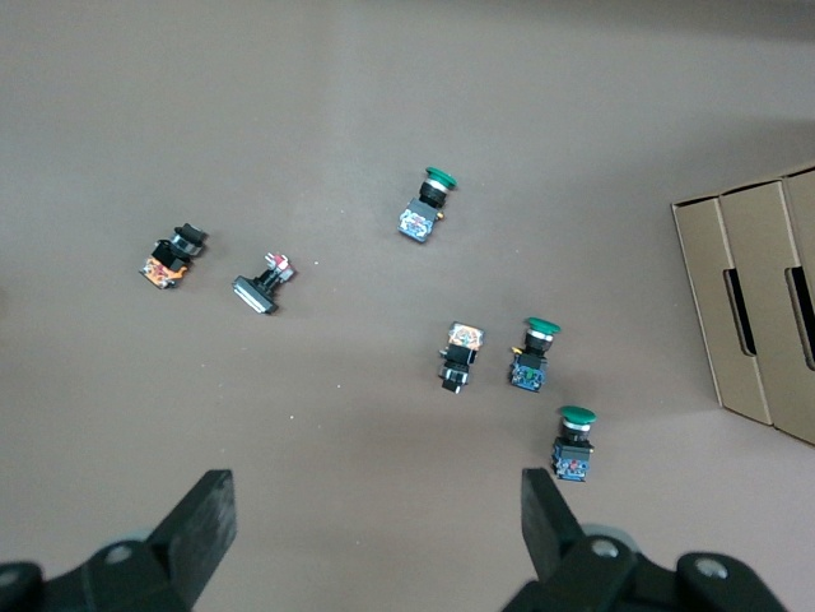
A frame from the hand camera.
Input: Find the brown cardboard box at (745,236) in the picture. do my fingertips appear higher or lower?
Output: lower
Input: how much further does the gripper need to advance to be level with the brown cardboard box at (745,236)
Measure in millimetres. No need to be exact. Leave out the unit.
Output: 287
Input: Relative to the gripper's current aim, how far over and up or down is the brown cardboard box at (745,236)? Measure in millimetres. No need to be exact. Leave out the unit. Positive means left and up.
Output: [-316, +91]
